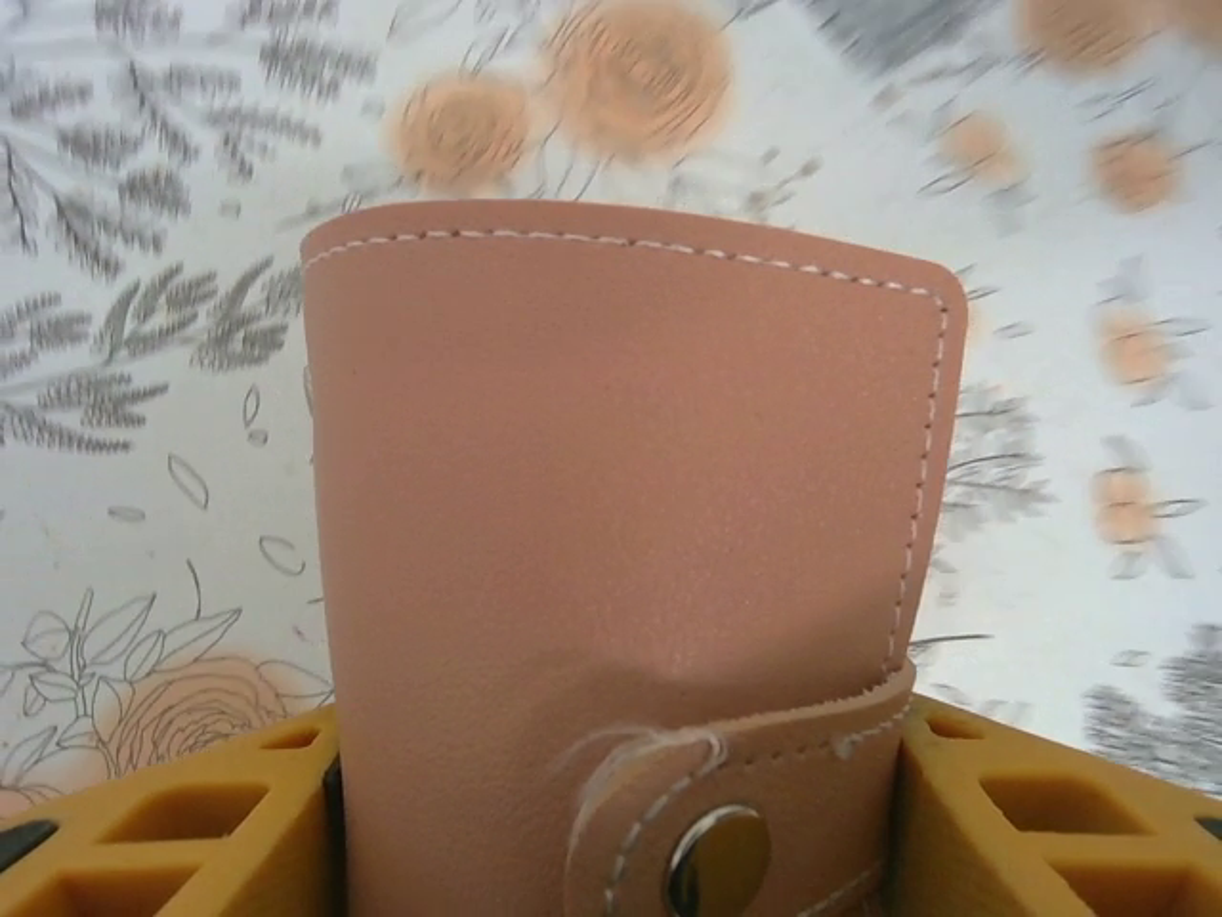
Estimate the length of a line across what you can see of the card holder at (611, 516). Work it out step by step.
Real span ~ 6.0 cm
Opposite edges: (321, 558), (927, 558)
Span in the image = 927 - 321 = 606 px
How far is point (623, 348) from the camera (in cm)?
6.4
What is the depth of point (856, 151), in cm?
17.0
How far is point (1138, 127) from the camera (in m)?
0.174
